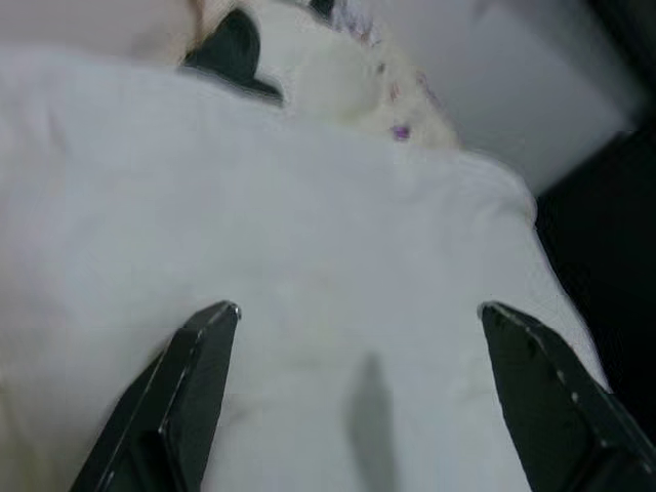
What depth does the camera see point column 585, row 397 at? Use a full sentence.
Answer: The camera sees point column 585, row 397 at a depth of 0.073 m.
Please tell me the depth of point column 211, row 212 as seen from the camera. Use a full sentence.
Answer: From the lens, point column 211, row 212 is about 0.160 m away.
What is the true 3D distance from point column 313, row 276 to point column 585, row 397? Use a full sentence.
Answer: Taking depth into account, point column 313, row 276 and point column 585, row 397 are 0.114 m apart.
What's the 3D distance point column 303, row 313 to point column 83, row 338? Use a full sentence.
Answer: The direct distance between point column 303, row 313 and point column 83, row 338 works out to 0.073 m.
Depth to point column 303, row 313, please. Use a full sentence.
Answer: Looking through the camera, point column 303, row 313 is about 0.157 m away.
